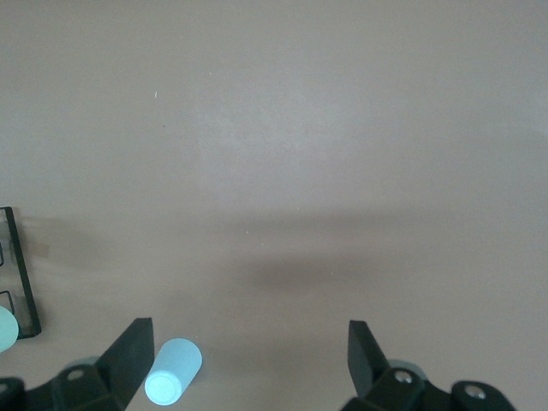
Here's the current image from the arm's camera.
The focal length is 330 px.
In the picture from the camera on the wrist, what's the up/down difference between the light blue cup at (177, 363) and the gripper's direction line? The up/down offset of the light blue cup at (177, 363) from the tool axis, in the end effector's frame, is 8.8 inches down.
Is the light blue cup at (177, 363) on the gripper's right or left side? Measured against the claw, the light blue cup at (177, 363) lies left.
Along the tool's pointing axis, how far past the tip is the light blue cup at (177, 363)? Measured along the approach axis, the fingertips are short of the light blue cup at (177, 363) by 12.8 inches.
